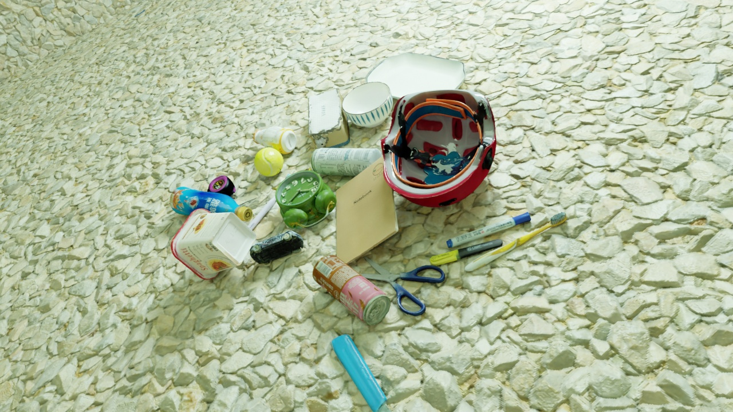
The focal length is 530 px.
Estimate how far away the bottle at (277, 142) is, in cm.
124.9
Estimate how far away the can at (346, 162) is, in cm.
110.6
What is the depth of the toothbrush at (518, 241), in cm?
85.6
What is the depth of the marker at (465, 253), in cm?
87.7
